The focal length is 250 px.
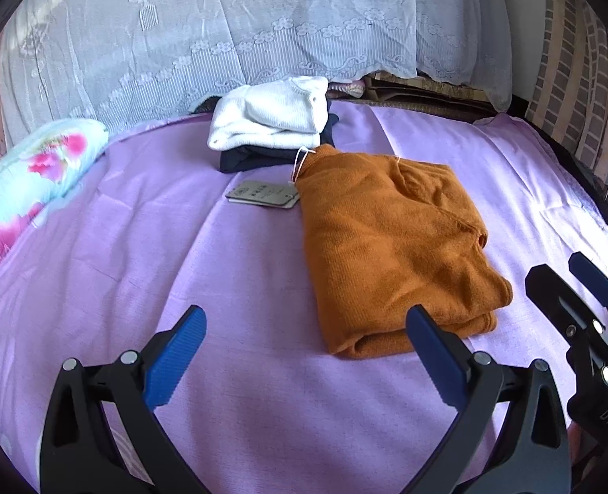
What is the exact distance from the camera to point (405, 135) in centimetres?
38.4

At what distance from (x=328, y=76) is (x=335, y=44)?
0.090 m

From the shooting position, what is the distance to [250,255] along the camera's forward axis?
21.4 cm

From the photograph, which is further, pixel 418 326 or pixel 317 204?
pixel 317 204

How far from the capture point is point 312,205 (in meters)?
0.203

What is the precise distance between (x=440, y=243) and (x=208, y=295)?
7.28 inches

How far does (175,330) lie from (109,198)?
1.009 ft

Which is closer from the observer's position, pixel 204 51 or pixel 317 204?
pixel 317 204

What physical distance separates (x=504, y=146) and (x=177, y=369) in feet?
2.021

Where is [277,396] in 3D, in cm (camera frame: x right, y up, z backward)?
(-1.6, -9.1, -12.8)

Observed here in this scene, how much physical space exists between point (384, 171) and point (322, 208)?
93mm

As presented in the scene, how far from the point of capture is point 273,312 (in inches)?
6.81

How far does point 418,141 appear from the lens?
1.216 feet

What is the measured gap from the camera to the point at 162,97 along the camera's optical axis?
1.615ft

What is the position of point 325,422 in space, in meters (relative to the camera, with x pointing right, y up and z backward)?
(0.012, -0.102, -0.116)

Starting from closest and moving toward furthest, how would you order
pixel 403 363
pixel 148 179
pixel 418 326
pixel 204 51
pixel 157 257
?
pixel 418 326 < pixel 403 363 < pixel 157 257 < pixel 148 179 < pixel 204 51

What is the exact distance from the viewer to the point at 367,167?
0.223 metres

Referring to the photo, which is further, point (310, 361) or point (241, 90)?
point (241, 90)

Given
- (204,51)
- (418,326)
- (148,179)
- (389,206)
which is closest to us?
(418,326)

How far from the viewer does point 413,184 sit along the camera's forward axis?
220 millimetres

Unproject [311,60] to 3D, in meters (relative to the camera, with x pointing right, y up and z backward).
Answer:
(0.018, 0.455, -0.474)

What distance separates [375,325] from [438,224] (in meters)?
0.107

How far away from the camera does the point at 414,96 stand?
0.539 metres
